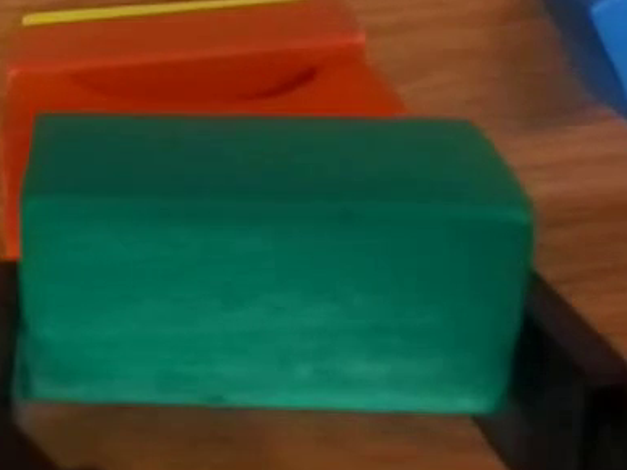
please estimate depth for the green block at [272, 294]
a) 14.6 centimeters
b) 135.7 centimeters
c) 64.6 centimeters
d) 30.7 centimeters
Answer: a
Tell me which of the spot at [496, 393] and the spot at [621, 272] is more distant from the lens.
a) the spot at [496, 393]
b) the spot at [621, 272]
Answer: b
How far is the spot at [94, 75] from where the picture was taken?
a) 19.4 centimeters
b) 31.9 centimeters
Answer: a
